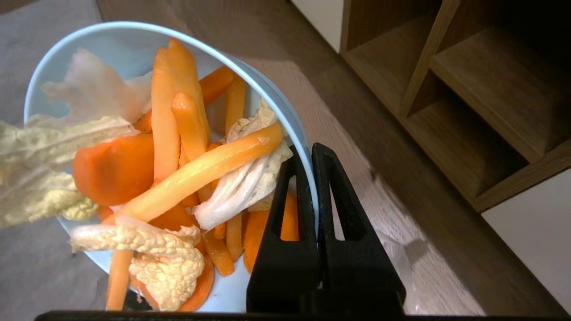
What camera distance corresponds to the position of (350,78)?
0.727 metres

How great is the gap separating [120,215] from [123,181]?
0.015m

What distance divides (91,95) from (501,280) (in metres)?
0.622

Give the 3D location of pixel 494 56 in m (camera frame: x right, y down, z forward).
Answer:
(0.260, -0.132, 0.353)

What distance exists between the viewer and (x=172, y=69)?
115 mm

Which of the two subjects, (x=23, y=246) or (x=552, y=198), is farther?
(x=23, y=246)

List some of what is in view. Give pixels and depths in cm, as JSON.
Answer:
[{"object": "scraps", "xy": [178, 170], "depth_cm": 11.7}]

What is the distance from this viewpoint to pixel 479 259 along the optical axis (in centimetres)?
50.3

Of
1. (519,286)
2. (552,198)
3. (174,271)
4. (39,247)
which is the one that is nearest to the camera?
(174,271)

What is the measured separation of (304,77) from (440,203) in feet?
1.441

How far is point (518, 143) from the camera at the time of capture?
31.0 cm

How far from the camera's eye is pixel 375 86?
53.7cm

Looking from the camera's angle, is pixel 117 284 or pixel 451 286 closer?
pixel 117 284

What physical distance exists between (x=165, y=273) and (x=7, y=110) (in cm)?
87.8

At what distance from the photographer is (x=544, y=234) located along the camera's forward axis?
0.335 metres

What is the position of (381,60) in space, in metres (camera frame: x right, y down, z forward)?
(0.182, -0.197, 0.551)

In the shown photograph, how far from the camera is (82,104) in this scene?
0.400 feet

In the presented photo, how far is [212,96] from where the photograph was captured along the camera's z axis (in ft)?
0.466
